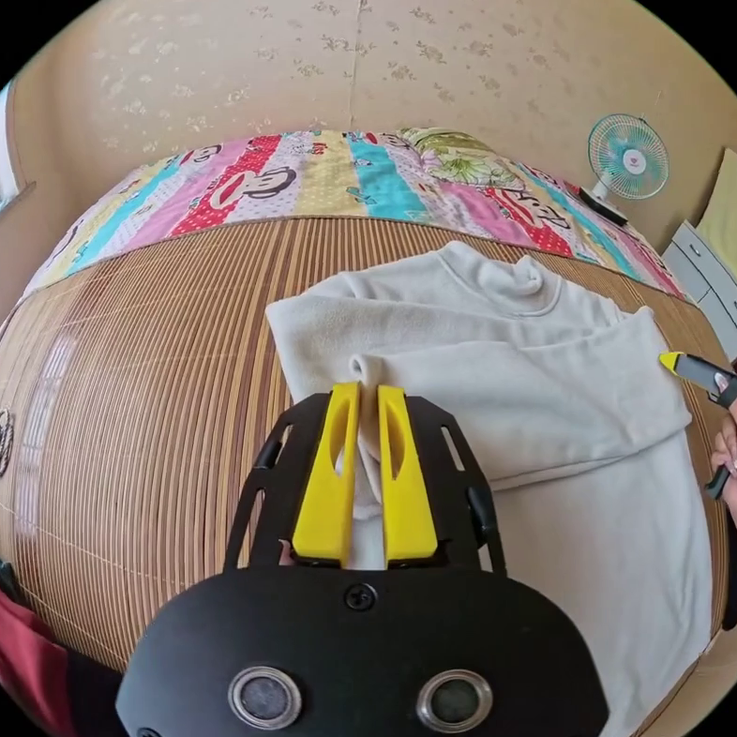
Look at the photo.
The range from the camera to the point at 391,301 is twenty-four centimetres.
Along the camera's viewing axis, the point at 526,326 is twenty-seven centimetres out.
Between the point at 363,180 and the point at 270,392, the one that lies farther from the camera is the point at 363,180.
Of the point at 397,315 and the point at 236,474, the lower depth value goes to the point at 236,474.
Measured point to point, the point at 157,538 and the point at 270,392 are fifteen centimetres apart.
